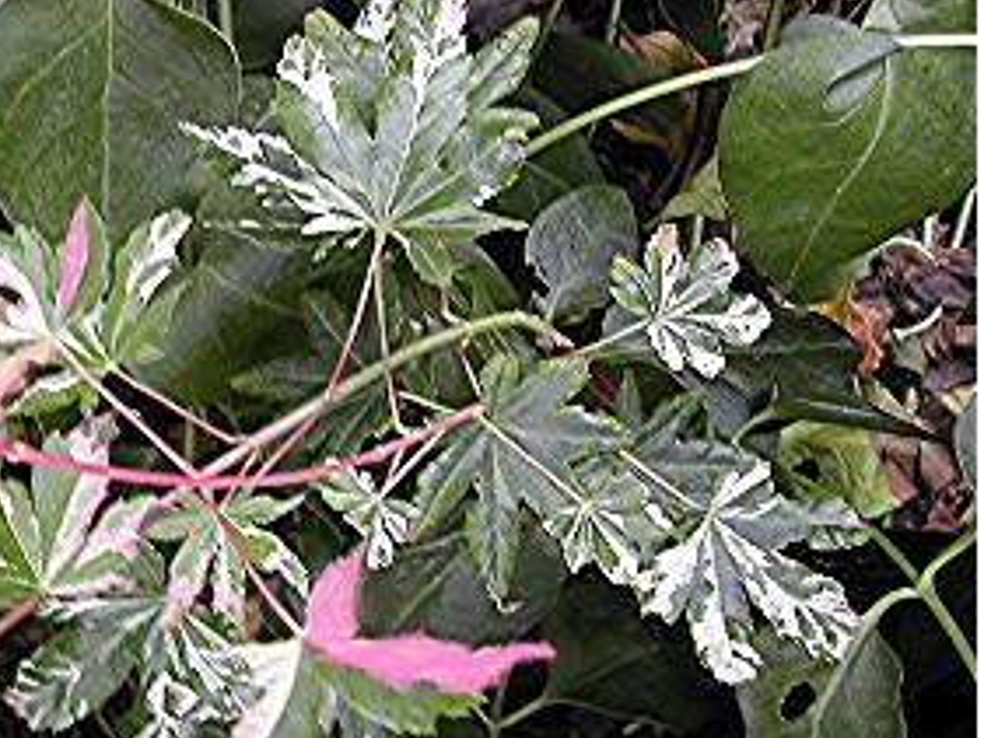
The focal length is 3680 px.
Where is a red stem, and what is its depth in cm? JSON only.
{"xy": [78, 463], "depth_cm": 55.0}
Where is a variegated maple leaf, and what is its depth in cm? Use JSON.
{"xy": [309, 690], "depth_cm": 54.5}
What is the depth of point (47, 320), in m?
0.569
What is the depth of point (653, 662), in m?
0.818
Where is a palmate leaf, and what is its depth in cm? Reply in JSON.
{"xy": [386, 127], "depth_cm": 60.5}
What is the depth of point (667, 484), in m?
0.639
